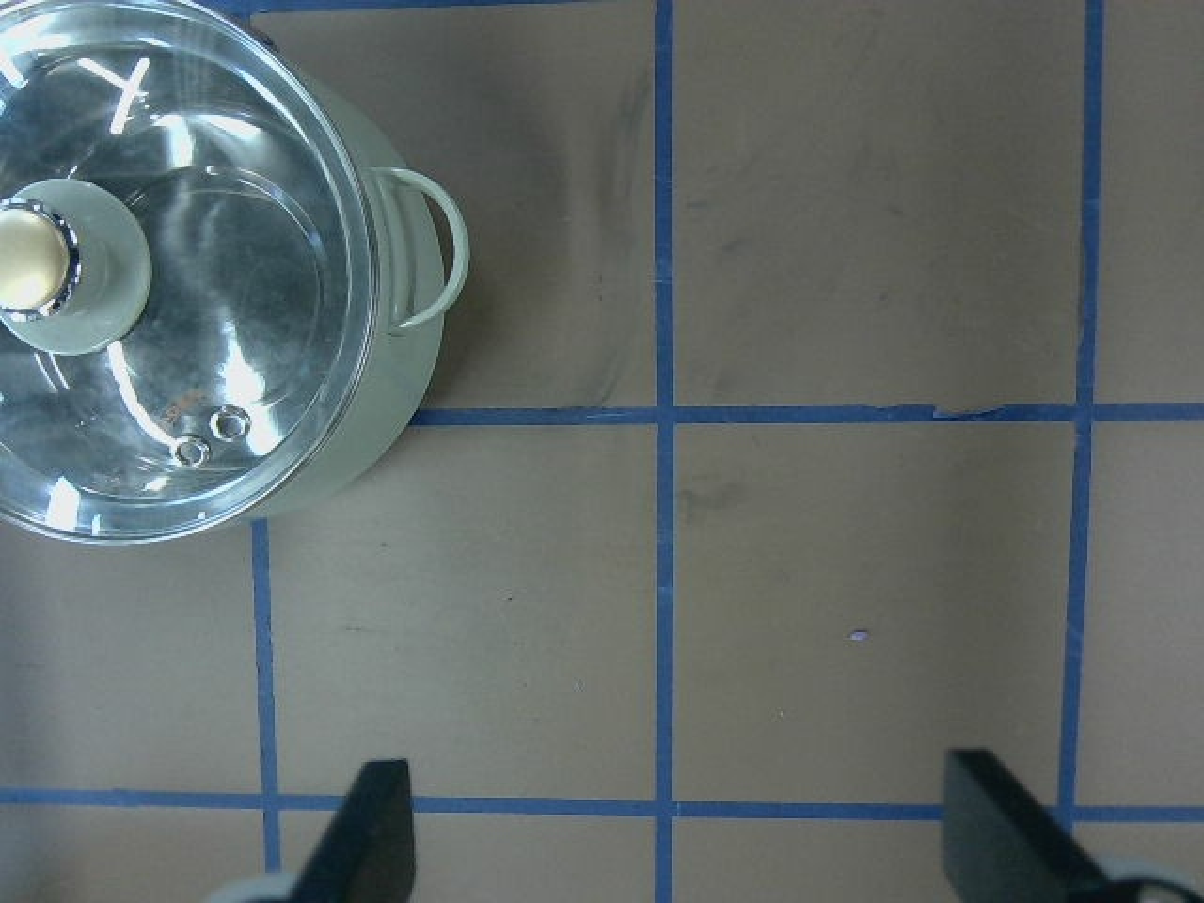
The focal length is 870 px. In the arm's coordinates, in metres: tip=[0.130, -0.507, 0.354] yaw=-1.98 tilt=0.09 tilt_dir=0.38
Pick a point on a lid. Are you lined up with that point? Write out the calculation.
Lid: pixel (190, 264)
Where the gripper would land: (666, 530)
Offset right in the picture ≈ -0.223 m
Offset up in the picture ≈ 0.141 m
Picture right, in the arm's axes = (cos(yaw), sin(yaw)) = (cos(-1.98), sin(-1.98)) = (-0.398, -0.917)
Picture up, in the arm's axes = (-sin(yaw), cos(yaw)) = (0.917, -0.398)
Move = offset right * picture right + offset up * picture up = -0.223 * (-0.398, -0.917) + 0.141 * (0.917, -0.398) = (0.218, 0.148) m
Target = tip + move = (0.130, -0.507) + (0.218, 0.148) = (0.348, -0.359) m
Length of the move = sqrt(0.218^2 + 0.148^2) = 0.263 m
Lined up (within 0.02 m)? 0.263 >= 0.02, so no
